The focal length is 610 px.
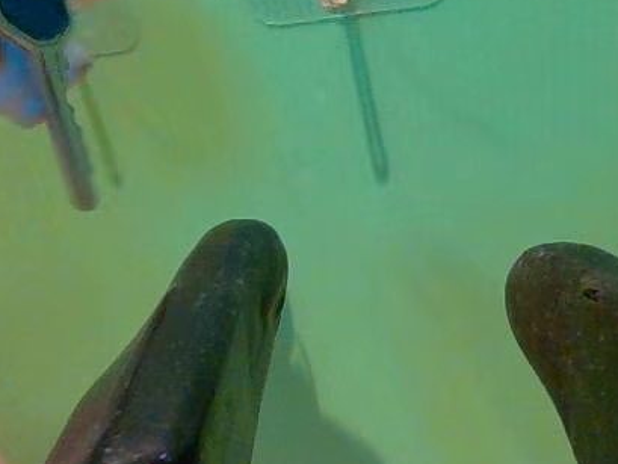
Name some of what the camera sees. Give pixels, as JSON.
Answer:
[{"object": "single key", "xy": [44, 67]}]

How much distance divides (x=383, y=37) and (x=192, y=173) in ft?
0.26

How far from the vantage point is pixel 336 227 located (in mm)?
186

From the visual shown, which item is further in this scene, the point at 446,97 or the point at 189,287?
the point at 446,97

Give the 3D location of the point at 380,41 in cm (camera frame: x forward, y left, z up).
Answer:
(15.1, -1.8, 4.8)

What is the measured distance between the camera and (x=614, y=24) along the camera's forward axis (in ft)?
0.41

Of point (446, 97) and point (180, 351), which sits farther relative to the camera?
point (446, 97)

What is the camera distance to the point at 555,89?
0.14m

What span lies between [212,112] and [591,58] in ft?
0.34

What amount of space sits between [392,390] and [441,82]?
0.11 m

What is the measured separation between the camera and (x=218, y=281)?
78mm

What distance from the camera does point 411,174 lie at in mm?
166

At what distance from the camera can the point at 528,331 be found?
91 mm

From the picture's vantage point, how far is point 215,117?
0.18m

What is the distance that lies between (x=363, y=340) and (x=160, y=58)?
0.11m

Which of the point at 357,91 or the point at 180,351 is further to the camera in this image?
the point at 357,91

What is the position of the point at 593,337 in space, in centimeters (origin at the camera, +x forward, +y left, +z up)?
(7.3, -3.5, -1.3)

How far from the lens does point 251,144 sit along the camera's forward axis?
0.18 m
